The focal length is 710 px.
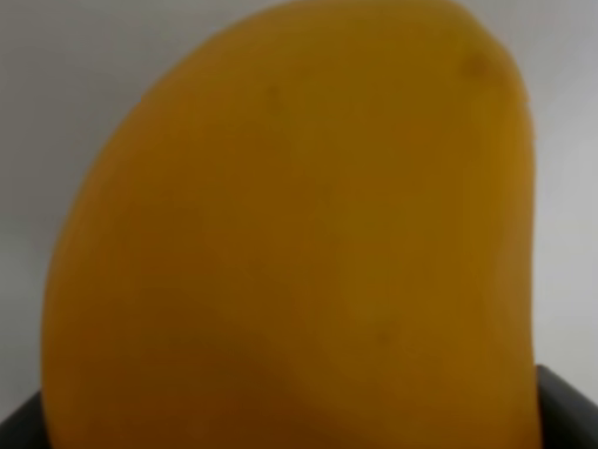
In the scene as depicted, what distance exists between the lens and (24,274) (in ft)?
0.46

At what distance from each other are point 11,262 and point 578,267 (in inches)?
4.65

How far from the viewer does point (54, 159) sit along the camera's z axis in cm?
13.7

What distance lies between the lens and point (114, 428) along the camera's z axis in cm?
8.0

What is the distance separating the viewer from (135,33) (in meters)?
0.13

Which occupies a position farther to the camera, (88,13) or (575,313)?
(575,313)

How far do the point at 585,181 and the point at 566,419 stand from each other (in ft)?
0.23

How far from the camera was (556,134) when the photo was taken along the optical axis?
0.483 ft

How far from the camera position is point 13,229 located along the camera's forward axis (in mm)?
139

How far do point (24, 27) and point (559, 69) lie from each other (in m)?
0.10

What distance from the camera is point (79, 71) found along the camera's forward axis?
0.13 m

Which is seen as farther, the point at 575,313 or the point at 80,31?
the point at 575,313

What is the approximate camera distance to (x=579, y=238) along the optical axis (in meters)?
0.15

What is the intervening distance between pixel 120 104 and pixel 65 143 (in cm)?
1.3

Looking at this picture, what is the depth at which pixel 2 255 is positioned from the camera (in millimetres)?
140

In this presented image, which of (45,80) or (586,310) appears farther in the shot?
(586,310)

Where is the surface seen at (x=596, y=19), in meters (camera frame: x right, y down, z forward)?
(0.059, -0.040, 0.143)

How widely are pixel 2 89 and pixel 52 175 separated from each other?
0.059 feet

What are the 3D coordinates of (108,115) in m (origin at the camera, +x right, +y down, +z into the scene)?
(-0.037, -0.021, 0.136)

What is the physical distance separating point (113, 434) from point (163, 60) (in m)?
0.08

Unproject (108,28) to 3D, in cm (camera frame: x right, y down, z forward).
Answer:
(-3.5, -3.6, 13.3)
